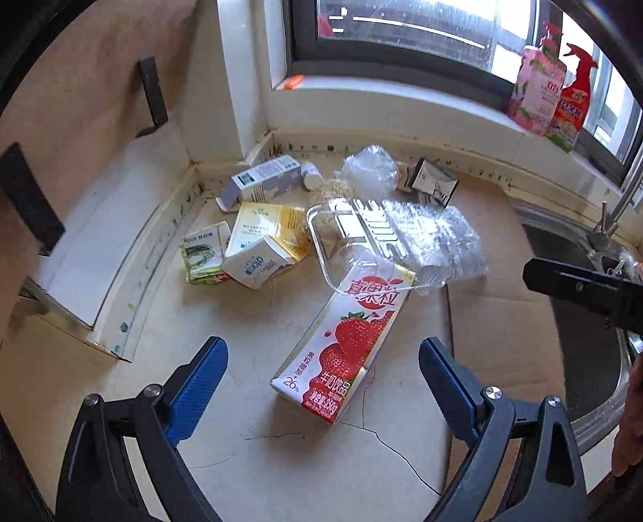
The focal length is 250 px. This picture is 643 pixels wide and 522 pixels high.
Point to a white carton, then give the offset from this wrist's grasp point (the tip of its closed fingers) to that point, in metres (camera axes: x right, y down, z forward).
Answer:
(257, 261), offset (-0.053, -0.043, 0.076)

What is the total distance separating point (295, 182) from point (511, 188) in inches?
15.95

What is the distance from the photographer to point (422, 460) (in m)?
0.141

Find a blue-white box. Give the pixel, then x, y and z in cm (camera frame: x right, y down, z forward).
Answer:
(261, 180), at (-7.1, -11.0, 28.1)

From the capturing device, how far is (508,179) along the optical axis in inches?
13.57

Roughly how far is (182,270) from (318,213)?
0.546 feet

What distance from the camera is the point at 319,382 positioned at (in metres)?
0.150

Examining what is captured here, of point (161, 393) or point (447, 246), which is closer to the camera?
point (161, 393)

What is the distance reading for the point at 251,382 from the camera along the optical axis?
0.184 meters

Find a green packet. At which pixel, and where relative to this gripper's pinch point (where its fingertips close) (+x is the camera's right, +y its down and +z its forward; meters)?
(201, 252), offset (-0.128, -0.055, 0.114)

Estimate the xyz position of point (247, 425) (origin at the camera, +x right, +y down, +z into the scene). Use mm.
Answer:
(-57, 122, 163)

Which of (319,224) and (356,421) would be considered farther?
(319,224)

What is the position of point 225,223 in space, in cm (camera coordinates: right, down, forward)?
(-10.1, -5.1, 24.7)

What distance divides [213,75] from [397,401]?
380mm

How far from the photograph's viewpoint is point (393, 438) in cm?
15.5

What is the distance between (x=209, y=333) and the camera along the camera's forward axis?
8.21 inches

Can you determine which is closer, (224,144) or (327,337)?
(327,337)

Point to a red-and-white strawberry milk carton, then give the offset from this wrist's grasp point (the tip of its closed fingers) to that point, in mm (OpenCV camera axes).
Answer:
[346,345], offset (18, 17, 35)

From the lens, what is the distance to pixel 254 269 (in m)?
0.211

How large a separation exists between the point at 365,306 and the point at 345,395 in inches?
2.64

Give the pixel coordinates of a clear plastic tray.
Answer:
(398,237)

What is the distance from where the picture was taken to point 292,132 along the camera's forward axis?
13.94 inches

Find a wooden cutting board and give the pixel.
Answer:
(84, 104)
